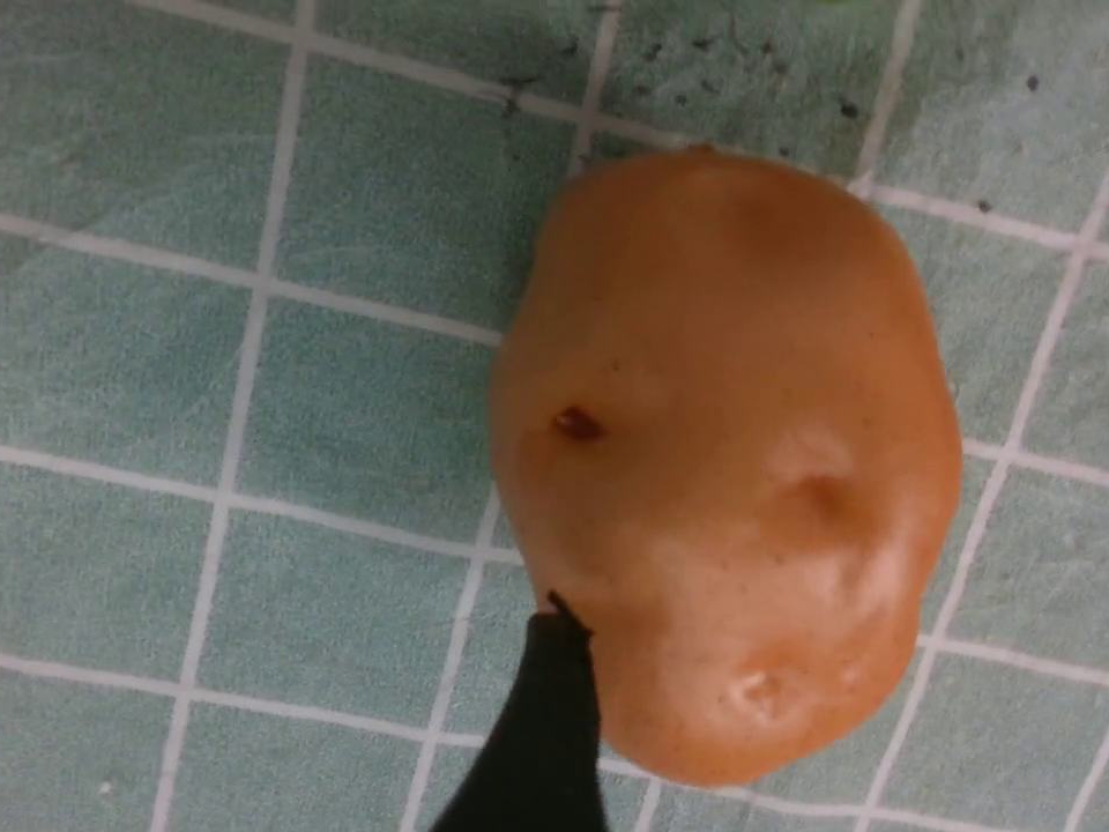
Operator: check: width of the potato at (726, 462) < 0.1 m? Yes or no?
Robot: Yes.
